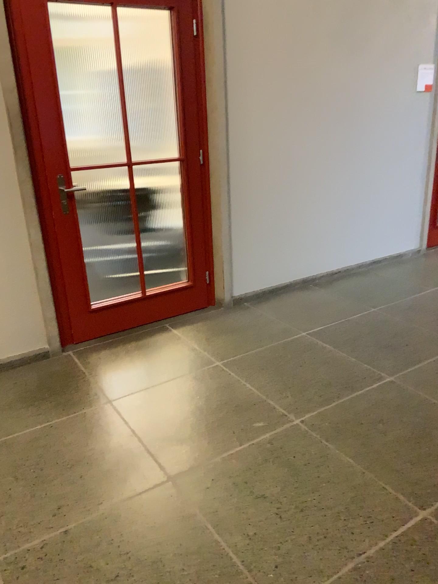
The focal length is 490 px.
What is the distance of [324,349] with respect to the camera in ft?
9.74

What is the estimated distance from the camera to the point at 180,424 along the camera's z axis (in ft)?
7.57

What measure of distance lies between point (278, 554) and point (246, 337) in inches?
64.1

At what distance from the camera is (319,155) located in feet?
12.5

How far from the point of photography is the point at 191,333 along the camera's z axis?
10.6 ft

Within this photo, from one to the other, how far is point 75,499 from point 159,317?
66.2 inches

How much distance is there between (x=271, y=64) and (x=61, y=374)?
2.46 m

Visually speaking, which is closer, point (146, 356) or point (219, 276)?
point (146, 356)

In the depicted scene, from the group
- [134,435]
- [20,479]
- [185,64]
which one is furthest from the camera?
[185,64]

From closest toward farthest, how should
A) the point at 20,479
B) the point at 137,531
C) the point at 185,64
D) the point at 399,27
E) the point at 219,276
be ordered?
the point at 137,531 → the point at 20,479 → the point at 185,64 → the point at 219,276 → the point at 399,27

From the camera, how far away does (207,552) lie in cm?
163

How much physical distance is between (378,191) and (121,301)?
247 cm

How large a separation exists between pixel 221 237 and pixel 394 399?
164cm

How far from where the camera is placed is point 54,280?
9.69 feet

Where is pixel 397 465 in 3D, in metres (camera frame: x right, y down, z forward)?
(0.73, 0.73, 1.98)

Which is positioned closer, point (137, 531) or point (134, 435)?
point (137, 531)

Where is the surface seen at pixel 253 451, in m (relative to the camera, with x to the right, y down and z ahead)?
(0.15, 0.72, 2.10)

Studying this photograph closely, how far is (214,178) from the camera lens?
3344mm

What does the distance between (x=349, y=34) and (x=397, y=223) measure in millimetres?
1721

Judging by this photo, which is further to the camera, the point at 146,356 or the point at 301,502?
the point at 146,356

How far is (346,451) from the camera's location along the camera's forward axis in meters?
2.08

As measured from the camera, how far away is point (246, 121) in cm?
336

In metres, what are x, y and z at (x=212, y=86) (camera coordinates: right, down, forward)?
(-0.04, -1.30, 3.17)
